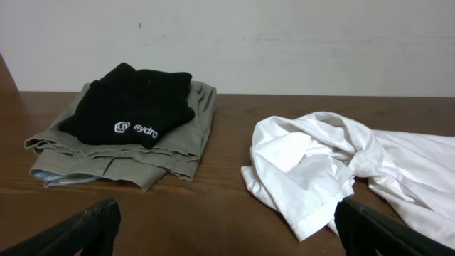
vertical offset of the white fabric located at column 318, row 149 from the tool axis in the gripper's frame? Down by 11.3 centimetres
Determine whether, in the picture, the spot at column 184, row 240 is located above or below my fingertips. Below
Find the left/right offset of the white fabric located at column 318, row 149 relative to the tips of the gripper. Right by 13.7 centimetres
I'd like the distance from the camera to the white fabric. 35.4 centimetres
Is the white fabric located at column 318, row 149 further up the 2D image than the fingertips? Yes
